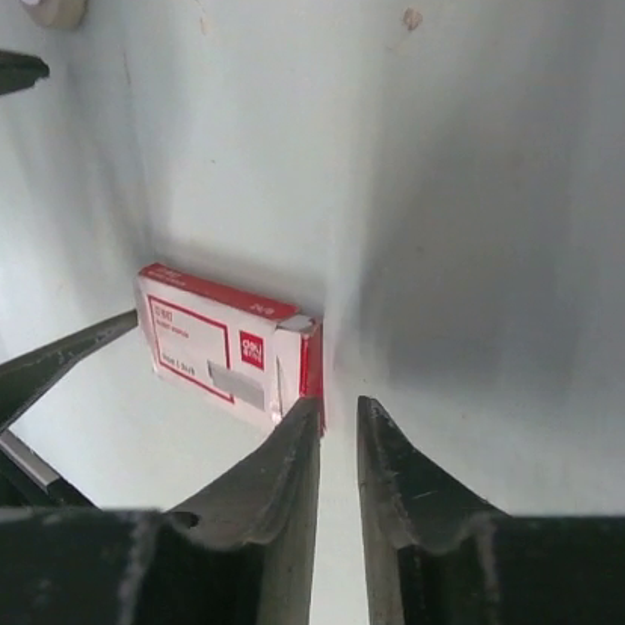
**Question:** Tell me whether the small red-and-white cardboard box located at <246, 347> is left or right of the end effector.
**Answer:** Left.

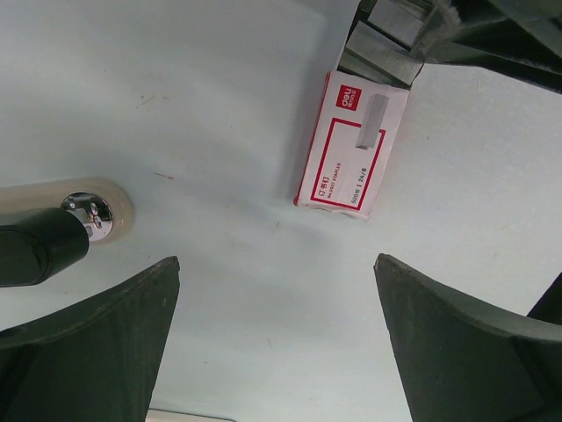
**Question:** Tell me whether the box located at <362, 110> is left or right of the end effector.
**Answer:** Right.

